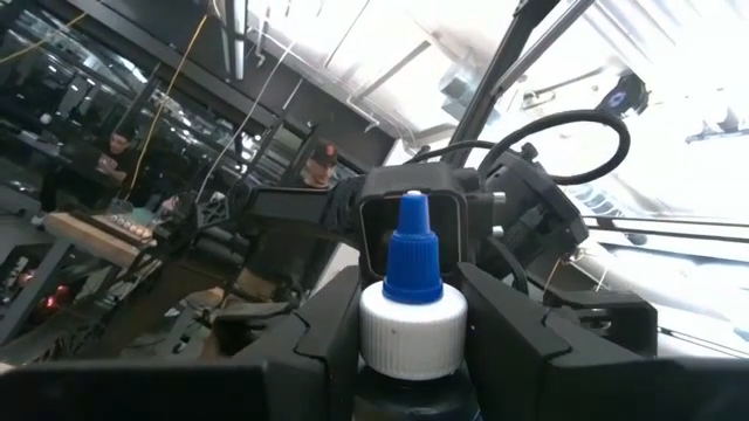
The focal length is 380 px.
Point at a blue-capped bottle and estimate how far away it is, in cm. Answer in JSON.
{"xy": [414, 385], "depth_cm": 8.5}
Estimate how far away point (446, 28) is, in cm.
265.2
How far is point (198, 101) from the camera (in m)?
4.09
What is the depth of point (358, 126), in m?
4.88
